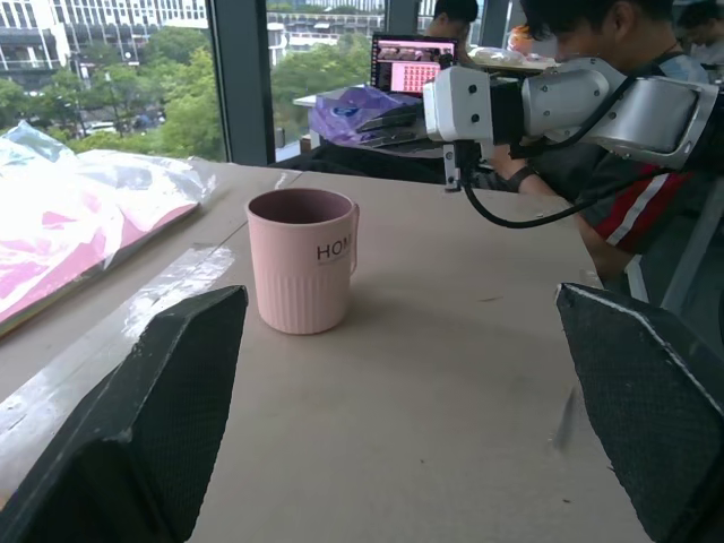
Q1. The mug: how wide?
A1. roughly 3.2 inches

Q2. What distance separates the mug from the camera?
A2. roughly 12.4 inches

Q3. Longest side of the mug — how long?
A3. roughly 4.8 inches

